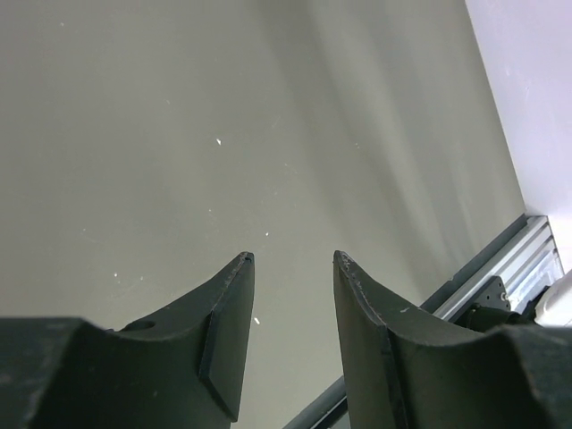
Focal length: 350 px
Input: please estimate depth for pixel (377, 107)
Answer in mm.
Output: 467 mm
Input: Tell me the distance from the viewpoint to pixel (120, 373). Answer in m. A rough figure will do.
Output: 0.04 m
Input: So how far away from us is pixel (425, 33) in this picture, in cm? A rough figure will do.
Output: 53 cm
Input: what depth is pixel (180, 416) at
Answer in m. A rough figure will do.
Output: 0.06 m
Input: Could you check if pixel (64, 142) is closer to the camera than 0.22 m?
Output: nope
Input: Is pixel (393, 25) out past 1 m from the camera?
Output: nope
